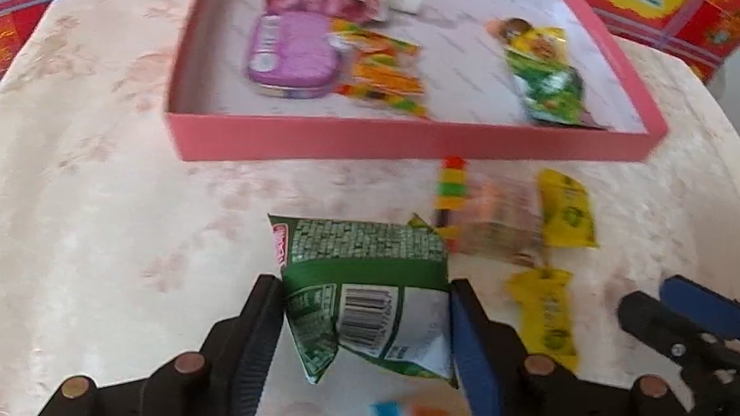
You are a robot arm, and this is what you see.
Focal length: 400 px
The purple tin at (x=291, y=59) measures 47 mm across.
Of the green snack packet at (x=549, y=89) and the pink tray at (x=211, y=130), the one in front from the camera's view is the pink tray.
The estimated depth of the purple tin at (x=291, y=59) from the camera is 192 mm.
